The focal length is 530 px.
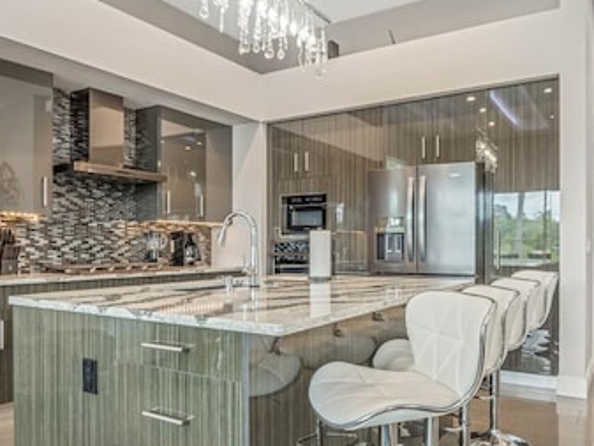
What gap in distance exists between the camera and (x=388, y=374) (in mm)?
1877

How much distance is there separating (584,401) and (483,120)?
2.34 m

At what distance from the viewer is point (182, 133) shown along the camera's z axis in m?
5.47

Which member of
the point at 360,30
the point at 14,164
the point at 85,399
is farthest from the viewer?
the point at 360,30

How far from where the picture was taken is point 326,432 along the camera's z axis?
1.96 m

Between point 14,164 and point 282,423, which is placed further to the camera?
point 14,164

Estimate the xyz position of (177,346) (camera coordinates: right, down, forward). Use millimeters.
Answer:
(-382, 395, 1678)

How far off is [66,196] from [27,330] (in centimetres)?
294

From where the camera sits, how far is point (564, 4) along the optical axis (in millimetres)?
4054

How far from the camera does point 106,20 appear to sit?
13.4 feet

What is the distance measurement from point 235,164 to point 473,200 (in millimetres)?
2718

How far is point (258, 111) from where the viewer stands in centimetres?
574

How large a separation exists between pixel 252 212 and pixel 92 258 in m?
1.71

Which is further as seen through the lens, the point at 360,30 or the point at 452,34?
the point at 360,30

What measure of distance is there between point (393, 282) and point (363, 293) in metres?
0.69

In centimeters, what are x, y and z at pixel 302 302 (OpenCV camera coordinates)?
(2, 30, 201)

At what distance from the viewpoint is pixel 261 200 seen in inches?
228

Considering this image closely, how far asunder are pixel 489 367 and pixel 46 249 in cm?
396

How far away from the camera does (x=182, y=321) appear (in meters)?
1.61

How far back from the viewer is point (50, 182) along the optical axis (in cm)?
419

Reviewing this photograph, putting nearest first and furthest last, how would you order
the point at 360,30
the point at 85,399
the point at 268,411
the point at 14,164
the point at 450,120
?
the point at 268,411
the point at 85,399
the point at 14,164
the point at 450,120
the point at 360,30

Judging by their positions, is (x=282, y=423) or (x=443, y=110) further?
(x=443, y=110)

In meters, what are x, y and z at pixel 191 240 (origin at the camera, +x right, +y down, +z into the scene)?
(-1.18, 0.21, 5.96)
